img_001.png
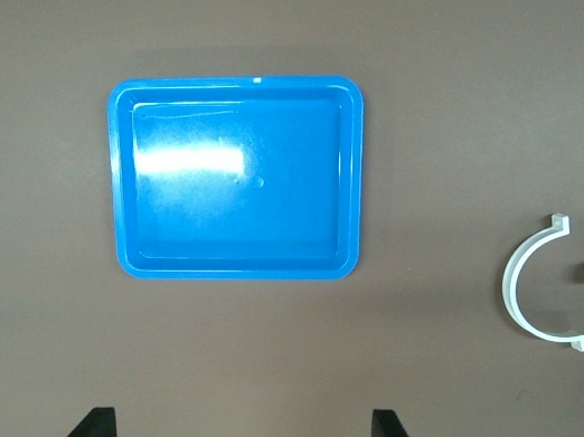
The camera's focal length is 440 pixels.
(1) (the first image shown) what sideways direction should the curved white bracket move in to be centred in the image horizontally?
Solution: left
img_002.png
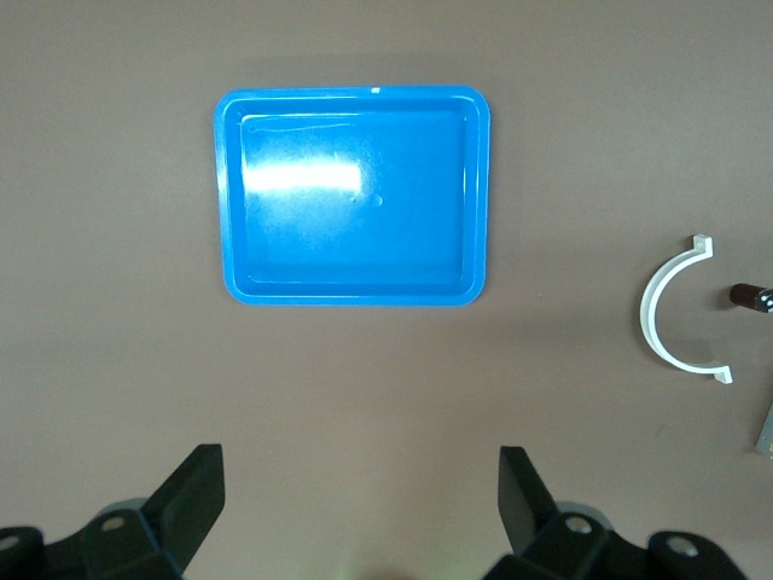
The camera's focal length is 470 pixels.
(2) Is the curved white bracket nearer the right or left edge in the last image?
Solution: right
